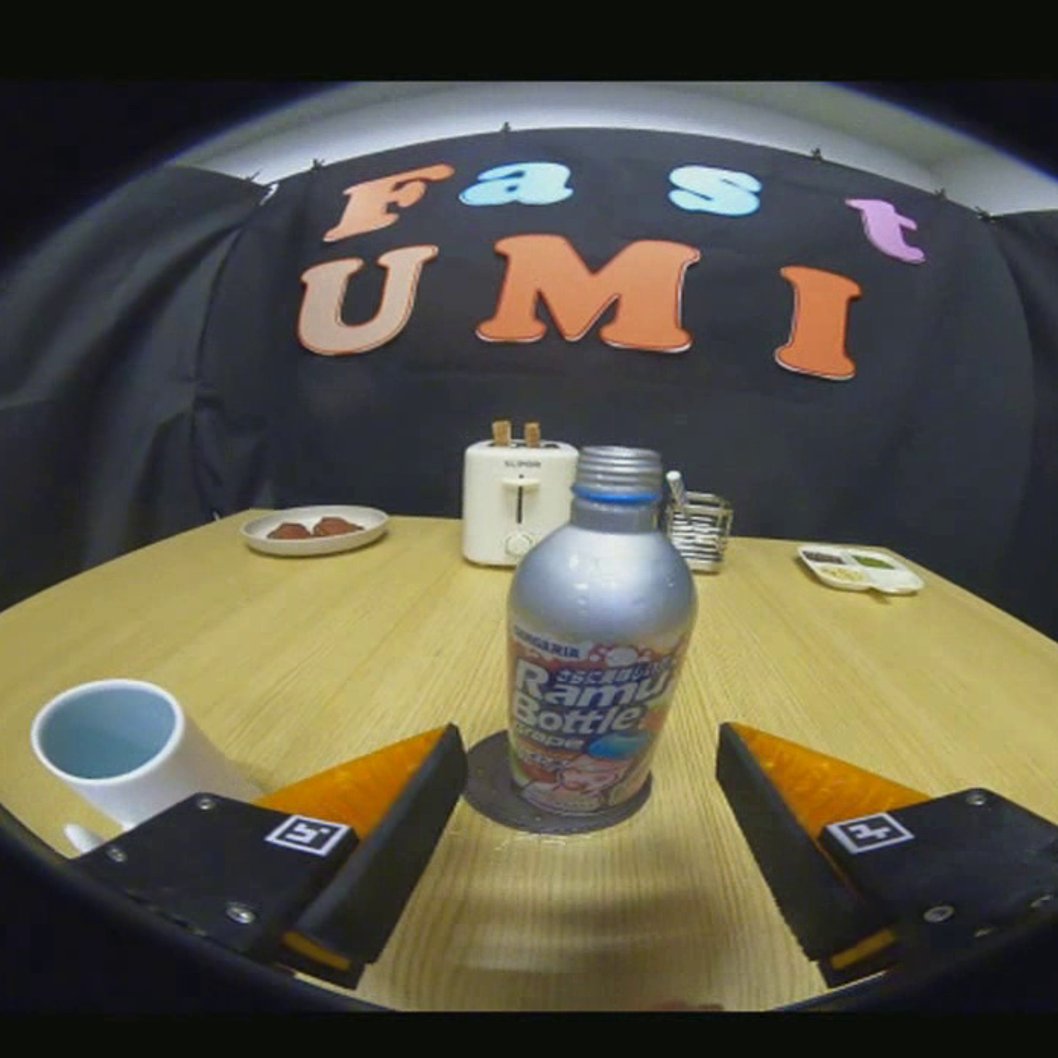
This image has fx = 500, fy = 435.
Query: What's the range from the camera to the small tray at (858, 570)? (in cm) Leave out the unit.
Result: 53.0
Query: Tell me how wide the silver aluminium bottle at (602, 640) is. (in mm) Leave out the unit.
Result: 57
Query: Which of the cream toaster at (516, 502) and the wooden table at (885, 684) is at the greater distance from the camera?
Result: cream toaster
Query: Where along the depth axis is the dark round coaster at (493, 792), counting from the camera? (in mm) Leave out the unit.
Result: 205
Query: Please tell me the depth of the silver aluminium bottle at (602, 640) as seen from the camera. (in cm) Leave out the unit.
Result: 14.3
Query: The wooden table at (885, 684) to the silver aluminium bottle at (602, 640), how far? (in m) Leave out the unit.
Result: 0.287
